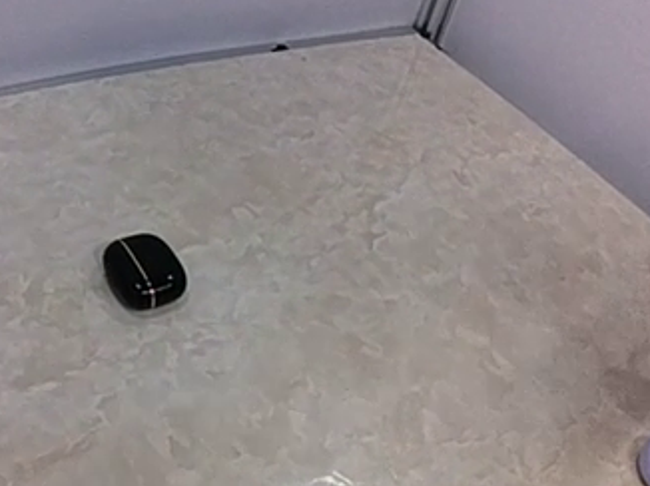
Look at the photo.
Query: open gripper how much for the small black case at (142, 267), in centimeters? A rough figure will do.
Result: Probably around 5 centimeters.
